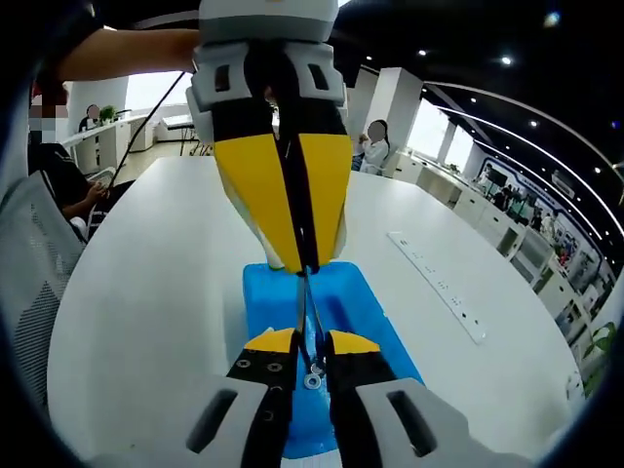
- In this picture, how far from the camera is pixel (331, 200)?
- Around 6.8 centimeters.
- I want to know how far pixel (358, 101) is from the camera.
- Around 365.8 centimeters.
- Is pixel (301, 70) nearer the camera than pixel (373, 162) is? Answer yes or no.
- Yes.
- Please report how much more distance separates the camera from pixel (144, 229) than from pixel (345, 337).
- Around 15.4 centimeters.
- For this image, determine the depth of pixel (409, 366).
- Around 13.6 centimeters.
